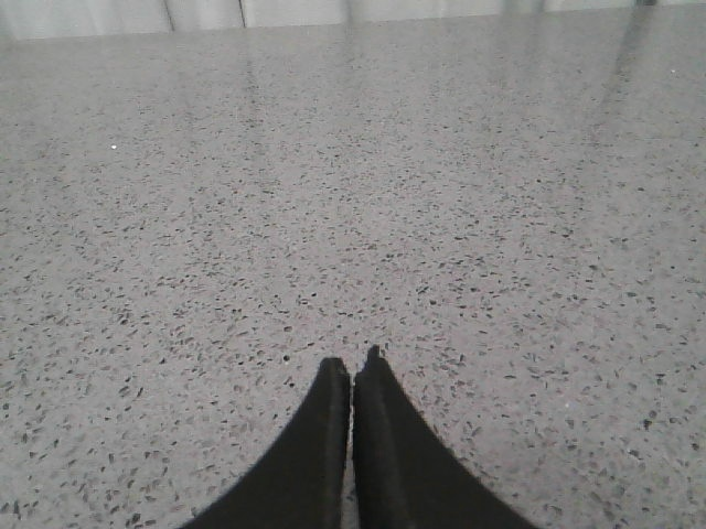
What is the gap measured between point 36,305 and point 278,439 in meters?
0.168

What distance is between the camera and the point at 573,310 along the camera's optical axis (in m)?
0.193

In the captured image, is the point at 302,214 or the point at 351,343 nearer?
the point at 351,343

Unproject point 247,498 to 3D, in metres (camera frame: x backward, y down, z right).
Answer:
(-0.065, 0.031, -0.013)

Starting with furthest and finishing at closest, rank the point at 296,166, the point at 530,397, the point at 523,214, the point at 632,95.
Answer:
the point at 632,95 > the point at 296,166 > the point at 523,214 > the point at 530,397

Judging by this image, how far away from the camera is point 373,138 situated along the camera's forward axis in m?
0.323

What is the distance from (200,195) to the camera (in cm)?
27.4

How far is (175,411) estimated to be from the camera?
16.5 centimetres

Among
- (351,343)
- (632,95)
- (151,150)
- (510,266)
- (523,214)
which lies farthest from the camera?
(632,95)

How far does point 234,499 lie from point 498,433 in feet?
0.350

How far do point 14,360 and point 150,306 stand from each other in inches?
1.80

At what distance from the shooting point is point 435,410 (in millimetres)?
161

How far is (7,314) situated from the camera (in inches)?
8.08

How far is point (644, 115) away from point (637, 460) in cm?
25.2

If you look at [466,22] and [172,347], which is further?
[466,22]

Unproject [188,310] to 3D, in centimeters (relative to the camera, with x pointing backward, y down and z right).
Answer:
(-20.3, 2.5, -6.2)

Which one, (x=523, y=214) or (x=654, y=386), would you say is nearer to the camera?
(x=654, y=386)

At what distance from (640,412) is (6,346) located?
0.678 feet

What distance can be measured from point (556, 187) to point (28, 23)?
553 mm

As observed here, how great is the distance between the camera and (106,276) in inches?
8.76

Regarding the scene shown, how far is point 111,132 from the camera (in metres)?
0.347

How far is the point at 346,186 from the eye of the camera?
0.276m

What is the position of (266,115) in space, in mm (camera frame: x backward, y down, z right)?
(-362, -85, -58)
